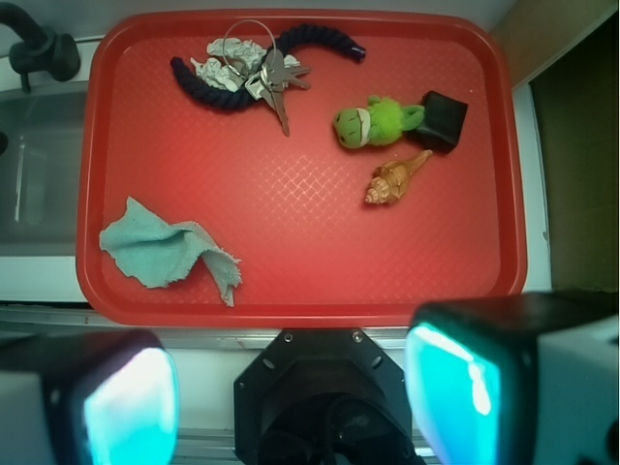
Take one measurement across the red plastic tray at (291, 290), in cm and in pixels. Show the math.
Real size ≈ 41.1 cm
Opposite edges: (81, 169), (518, 169)
Size in pixels = 518 − 81 = 437 px
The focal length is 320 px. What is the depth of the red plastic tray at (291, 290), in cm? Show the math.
Depth = focal length × real size ÷ size in pixels = 320 × 41.1 ÷ 437 = 30.1 cm
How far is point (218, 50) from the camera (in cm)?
29.0
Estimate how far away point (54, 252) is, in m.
0.293
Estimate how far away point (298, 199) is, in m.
0.298
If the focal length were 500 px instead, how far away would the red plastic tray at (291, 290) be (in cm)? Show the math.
Depth = focal length × real size ÷ size in pixels = 500 × 41.1 ÷ 437 = 47.0 cm
